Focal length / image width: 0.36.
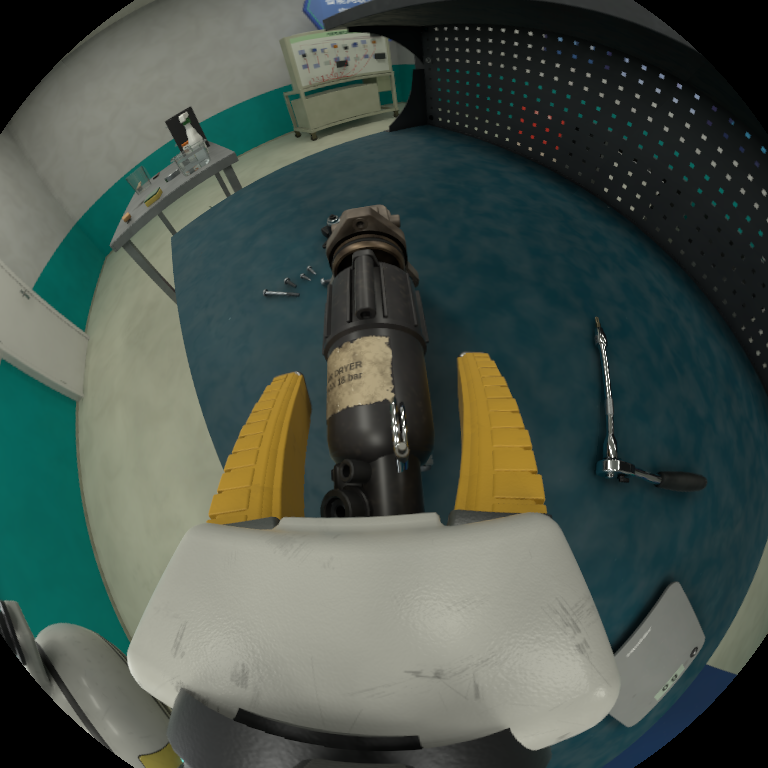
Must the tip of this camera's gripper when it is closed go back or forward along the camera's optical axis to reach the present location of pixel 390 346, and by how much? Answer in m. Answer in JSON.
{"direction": "back", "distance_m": 0.039}

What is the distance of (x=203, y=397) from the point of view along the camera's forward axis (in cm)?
30.2

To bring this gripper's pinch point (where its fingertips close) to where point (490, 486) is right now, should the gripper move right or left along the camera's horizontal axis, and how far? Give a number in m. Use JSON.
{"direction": "right", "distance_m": 0.030}

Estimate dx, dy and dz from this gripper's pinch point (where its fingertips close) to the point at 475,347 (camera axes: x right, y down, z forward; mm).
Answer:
(101, -40, 119)

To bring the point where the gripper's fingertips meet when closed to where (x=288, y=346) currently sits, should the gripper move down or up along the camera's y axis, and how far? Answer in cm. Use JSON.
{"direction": "up", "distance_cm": 4.5}

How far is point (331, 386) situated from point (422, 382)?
0.145 ft

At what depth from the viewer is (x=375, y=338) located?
0.427ft

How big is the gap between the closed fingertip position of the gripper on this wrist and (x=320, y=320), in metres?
0.19

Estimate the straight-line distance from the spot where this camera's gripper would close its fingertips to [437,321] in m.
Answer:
0.17

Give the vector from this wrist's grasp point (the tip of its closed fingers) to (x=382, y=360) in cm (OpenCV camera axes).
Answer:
(0.1, -1.1, -4.3)

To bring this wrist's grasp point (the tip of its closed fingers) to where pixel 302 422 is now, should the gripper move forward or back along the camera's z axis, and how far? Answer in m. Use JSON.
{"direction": "back", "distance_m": 0.028}

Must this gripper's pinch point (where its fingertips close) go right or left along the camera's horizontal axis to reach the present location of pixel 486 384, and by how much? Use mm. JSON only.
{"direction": "right", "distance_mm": 47}

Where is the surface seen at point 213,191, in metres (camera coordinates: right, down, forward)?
(-2.207, -2.491, 2.473)

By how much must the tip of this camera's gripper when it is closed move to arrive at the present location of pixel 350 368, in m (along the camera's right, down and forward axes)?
(-0.014, -0.007, -0.042)

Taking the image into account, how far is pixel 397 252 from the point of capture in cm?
16.1

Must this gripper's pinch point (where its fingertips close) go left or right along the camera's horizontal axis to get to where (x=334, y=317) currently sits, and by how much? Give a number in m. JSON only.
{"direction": "left", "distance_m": 0.025}

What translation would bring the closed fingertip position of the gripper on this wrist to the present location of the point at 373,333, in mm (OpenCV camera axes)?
(-3, -24, -37)

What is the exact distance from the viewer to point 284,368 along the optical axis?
303 millimetres

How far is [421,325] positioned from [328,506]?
111 millimetres

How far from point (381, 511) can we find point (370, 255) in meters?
0.13
